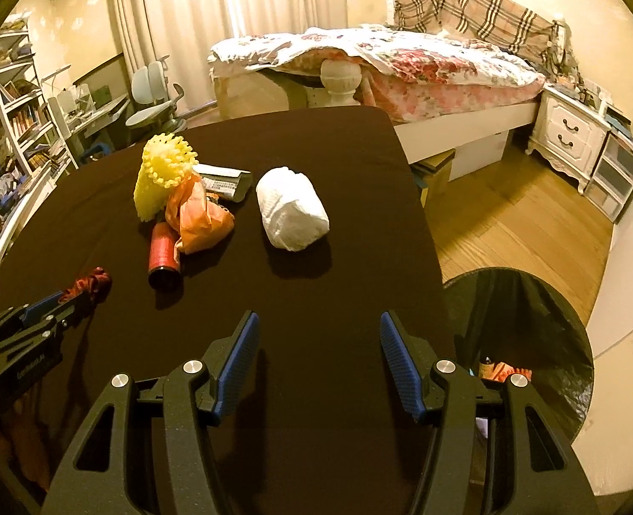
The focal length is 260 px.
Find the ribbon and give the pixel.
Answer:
[88,285]

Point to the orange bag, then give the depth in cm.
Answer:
(198,215), 15.9 cm

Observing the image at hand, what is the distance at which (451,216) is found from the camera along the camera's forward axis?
96.1 cm

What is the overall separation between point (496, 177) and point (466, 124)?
0.494m

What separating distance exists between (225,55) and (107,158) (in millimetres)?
1222

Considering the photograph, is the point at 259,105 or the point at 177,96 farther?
the point at 177,96

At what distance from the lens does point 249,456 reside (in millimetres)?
93

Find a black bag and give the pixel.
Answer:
(528, 312)

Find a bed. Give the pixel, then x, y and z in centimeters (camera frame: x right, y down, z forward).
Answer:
(405, 71), at (22.7, -47.8, 51.6)

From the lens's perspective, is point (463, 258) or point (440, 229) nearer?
point (463, 258)

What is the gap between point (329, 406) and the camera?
0.106 metres

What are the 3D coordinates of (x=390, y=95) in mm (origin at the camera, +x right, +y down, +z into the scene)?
(189, -413, 554)

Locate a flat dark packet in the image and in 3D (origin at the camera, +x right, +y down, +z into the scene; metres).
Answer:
(224, 181), at (-0.076, -0.062, 0.198)

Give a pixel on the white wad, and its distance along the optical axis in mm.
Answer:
(292, 213), 141 mm

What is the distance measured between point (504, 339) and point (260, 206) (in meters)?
0.346

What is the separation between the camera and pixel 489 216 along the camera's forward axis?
94.3cm

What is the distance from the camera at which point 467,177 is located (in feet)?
3.656

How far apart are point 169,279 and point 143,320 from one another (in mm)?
34

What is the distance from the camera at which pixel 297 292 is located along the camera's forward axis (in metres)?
0.147

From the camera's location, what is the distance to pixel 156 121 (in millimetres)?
1768

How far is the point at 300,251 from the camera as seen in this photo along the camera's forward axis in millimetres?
166

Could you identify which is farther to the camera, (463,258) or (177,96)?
(177,96)

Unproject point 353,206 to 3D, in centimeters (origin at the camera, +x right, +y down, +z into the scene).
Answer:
(2.7, -3.7, 18.6)
